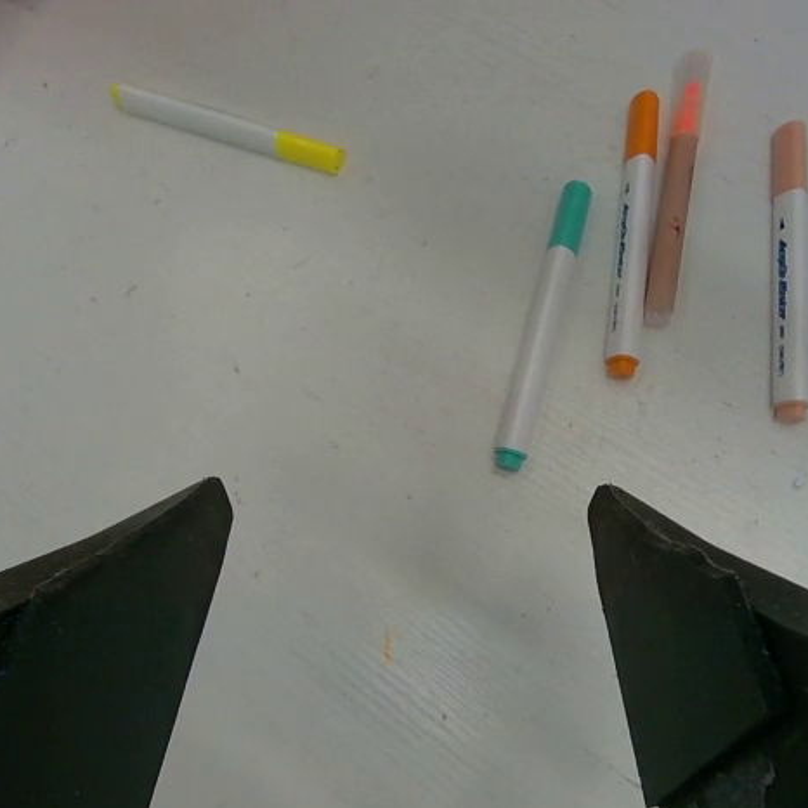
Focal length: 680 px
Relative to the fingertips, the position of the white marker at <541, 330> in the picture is higher.
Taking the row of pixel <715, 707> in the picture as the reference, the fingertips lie above it.
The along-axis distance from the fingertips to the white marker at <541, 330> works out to 123 millimeters.
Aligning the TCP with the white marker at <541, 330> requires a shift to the right.
